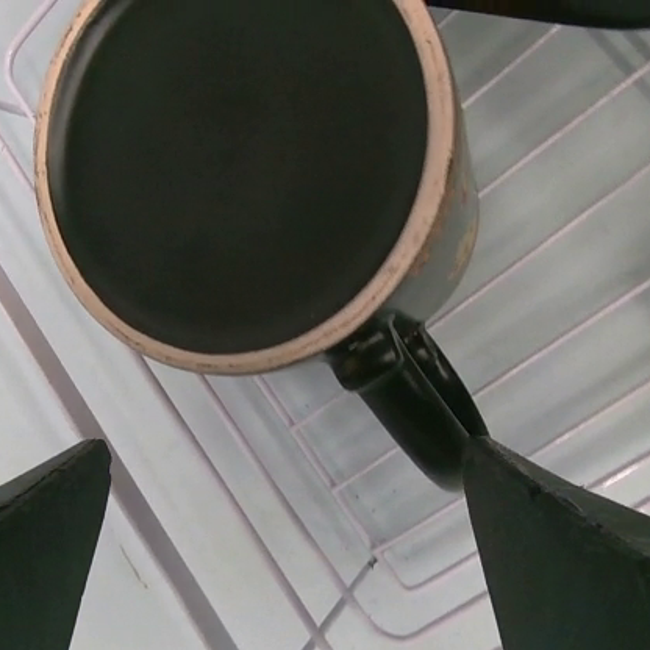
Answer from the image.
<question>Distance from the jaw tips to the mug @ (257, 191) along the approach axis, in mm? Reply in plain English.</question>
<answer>Projected onto the approach axis, the distance from the fingertips to the mug @ (257, 191) comes to 42 millimeters.</answer>
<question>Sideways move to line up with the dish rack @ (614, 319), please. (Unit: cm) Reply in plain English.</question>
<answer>The lateral shift required before the jaws line up with the dish rack @ (614, 319) is 12.5 centimeters right.</answer>
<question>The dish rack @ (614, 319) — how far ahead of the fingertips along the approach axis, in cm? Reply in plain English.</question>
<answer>The fingertips would come level with the dish rack @ (614, 319) after a forward move of 8.2 centimeters.</answer>
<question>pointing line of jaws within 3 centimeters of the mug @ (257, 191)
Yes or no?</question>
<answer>No</answer>
